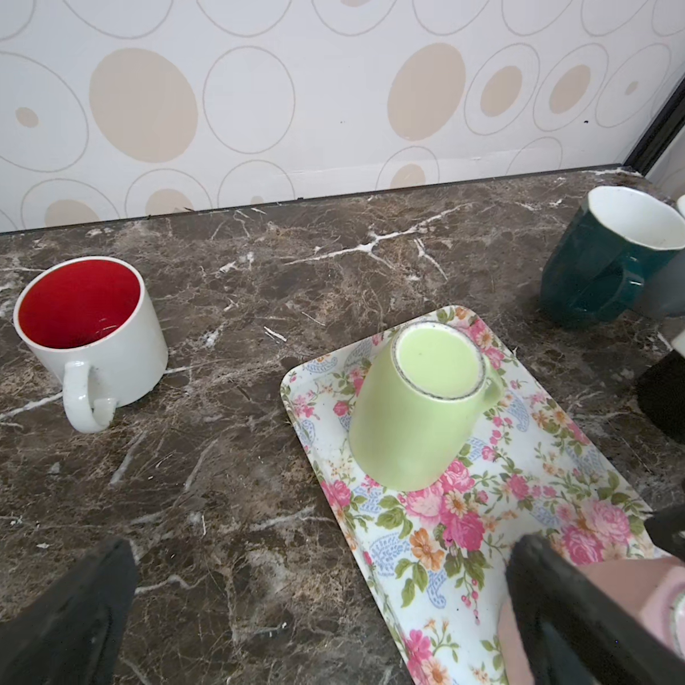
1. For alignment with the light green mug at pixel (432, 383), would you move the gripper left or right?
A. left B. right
B. right
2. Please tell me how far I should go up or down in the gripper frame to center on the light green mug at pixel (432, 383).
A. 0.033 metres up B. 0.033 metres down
B. 0.033 metres down
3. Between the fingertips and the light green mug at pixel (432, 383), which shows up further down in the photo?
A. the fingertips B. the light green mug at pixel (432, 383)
A. the fingertips
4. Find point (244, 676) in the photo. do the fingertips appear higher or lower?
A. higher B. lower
A. higher
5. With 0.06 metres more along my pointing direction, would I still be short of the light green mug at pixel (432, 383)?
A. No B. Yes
B. Yes
